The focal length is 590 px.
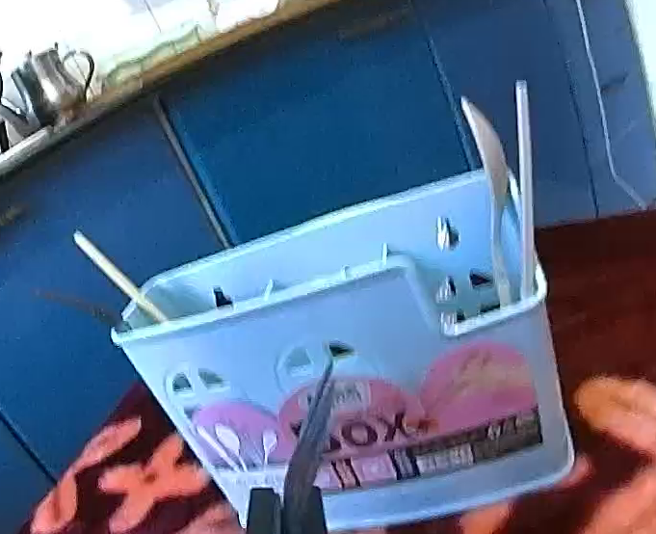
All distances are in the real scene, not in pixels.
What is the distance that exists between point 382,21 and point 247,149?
0.319 meters

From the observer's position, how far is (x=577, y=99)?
47.18 inches

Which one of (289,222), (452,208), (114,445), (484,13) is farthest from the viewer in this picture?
(484,13)

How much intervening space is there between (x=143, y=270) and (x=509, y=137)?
0.727 m

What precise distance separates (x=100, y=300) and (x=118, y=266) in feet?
0.160

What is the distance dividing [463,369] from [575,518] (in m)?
0.091

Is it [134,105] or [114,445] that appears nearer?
[114,445]

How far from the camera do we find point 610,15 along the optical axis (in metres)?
1.242

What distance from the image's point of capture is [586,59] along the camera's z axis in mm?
1200

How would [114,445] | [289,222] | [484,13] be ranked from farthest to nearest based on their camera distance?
[484,13]
[289,222]
[114,445]

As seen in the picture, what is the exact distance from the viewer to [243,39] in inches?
28.92

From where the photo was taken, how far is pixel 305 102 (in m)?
0.830

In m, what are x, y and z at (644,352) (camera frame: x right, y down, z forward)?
(0.190, 0.044, 0.315)

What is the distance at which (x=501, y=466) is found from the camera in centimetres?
26.1

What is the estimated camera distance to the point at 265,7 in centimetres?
103.6

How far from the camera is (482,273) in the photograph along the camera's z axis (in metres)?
0.281

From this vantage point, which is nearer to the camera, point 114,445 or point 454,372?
point 454,372

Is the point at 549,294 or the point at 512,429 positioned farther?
the point at 549,294

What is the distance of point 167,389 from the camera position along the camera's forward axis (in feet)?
0.882

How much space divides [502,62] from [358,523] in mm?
980

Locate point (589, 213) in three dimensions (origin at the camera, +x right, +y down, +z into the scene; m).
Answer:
(0.606, -0.139, 1.281)

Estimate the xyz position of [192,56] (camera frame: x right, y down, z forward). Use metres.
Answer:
(-0.164, -0.270, 0.700)

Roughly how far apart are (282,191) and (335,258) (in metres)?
0.557
